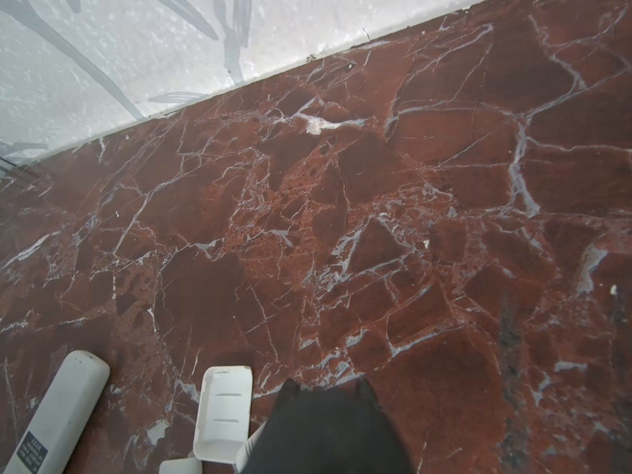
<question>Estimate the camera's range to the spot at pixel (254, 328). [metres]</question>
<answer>0.219</answer>
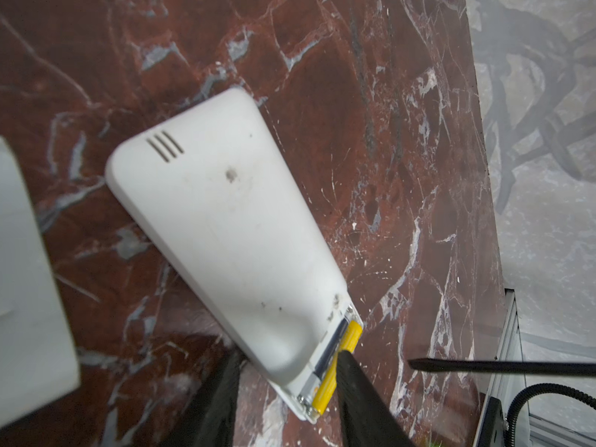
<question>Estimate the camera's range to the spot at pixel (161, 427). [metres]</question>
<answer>0.080</answer>
